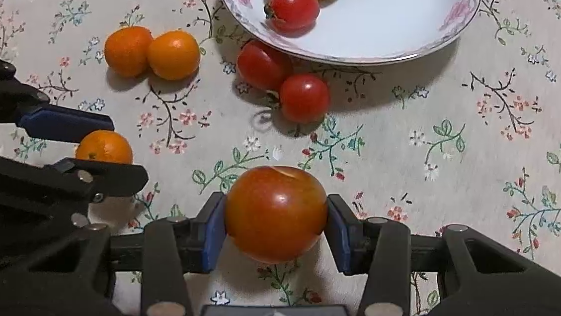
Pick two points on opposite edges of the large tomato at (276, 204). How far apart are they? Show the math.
Physical size ≈ 3.5 cm
Edge pixels: (276, 166), (276, 263)
Size in pixels = 263 − 166 = 97 px
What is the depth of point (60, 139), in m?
0.171
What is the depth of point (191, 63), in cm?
22.9
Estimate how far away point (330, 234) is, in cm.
12.1
